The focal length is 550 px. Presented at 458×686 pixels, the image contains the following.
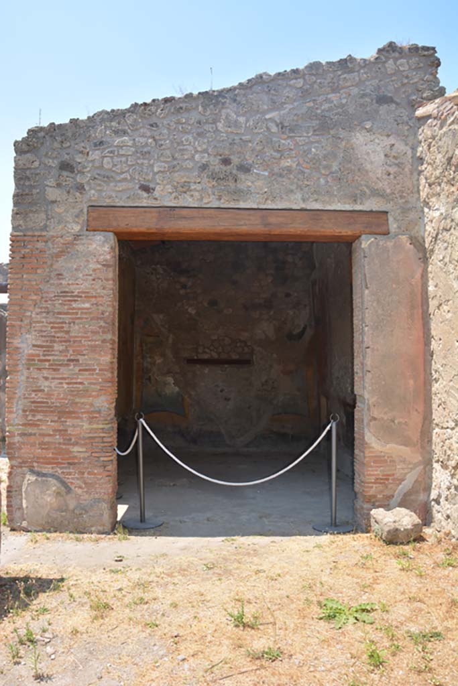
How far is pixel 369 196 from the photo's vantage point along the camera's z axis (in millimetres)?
5820

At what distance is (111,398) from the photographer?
572cm

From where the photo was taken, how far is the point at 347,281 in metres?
8.84

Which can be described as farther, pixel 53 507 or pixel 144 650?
pixel 53 507

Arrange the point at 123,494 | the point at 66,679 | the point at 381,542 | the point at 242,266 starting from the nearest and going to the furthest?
the point at 66,679
the point at 381,542
the point at 123,494
the point at 242,266

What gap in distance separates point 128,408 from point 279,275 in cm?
407

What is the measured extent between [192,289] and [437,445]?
6918 millimetres

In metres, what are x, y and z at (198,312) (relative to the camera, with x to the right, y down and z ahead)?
(-0.63, -0.63, 11.45)

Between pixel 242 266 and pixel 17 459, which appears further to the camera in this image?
pixel 242 266

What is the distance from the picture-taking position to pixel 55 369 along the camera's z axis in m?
5.68

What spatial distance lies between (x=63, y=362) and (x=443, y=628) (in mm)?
4091

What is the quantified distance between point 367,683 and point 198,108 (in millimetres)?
5336

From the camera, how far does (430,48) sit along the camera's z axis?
5828 mm

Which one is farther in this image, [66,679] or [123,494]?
[123,494]

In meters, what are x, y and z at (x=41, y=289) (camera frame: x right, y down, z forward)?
(-1.95, -0.56, 5.73)

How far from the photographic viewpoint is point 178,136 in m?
5.85

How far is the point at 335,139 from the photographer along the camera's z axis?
5.85 meters

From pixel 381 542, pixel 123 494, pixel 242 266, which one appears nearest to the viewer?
pixel 381 542

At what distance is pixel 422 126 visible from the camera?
5770 mm

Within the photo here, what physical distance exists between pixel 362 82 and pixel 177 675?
18.6 feet

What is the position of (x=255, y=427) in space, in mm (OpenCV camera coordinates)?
(554, 1752, 11406)

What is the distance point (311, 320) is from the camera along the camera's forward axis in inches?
442

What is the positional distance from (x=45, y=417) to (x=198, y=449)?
6005 mm
